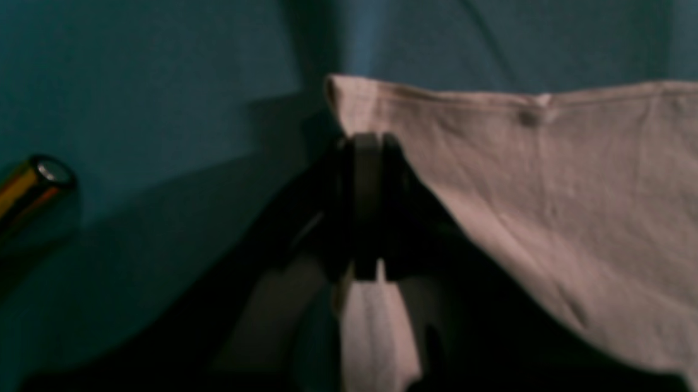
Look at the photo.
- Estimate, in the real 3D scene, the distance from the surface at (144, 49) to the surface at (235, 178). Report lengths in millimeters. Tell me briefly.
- Going straight from the surface at (144, 49) to the surface at (235, 178) covers 46 mm.
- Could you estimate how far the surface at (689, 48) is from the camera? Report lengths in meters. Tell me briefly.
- The surface at (689, 48) appears at a camera distance of 0.105 m.
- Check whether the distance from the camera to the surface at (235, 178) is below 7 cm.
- no
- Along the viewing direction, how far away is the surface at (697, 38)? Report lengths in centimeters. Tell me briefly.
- The distance from the camera to the surface at (697, 38) is 10.5 cm.
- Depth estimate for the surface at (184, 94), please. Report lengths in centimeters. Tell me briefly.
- The surface at (184, 94) sits 10.5 cm from the camera.
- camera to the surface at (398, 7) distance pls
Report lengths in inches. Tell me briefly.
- From where the picture was taken, the surface at (398, 7) is about 4.1 in away.
